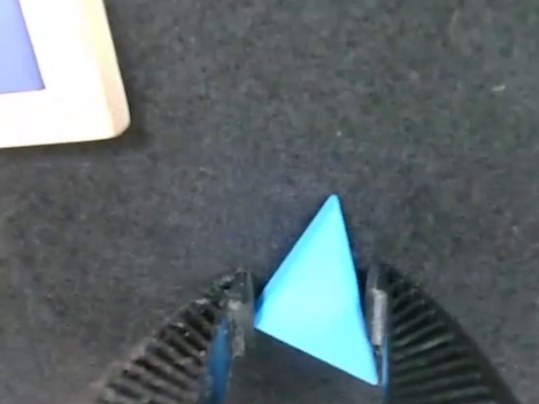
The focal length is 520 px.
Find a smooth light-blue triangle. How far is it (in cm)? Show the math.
Location: (316, 289)
Endpoints: (256, 311), (358, 289)
Span in pixels = √((358 - 256)² + (311 - 289)²) = 104 px
Physical span ≈ 2.4 cm
Distance = focal length · physical span / span in pixels = 520 · 2.4 / 104 = 12.0 cm
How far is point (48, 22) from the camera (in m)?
0.095
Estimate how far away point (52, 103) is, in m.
0.102
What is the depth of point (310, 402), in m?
0.138
